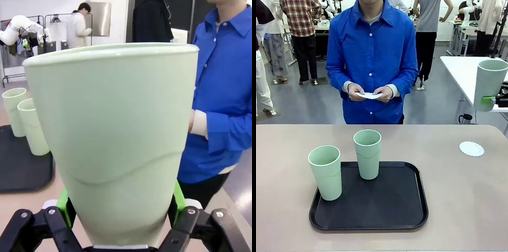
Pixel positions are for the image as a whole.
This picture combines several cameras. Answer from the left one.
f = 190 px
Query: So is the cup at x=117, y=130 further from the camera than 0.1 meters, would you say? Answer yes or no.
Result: No
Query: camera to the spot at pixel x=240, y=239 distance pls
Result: Around 6.6 centimeters.
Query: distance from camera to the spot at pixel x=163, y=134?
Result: Looks like 7.1 centimeters.
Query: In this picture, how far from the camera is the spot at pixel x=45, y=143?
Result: Close to 51.7 centimeters.
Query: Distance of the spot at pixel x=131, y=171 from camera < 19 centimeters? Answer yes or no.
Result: Yes
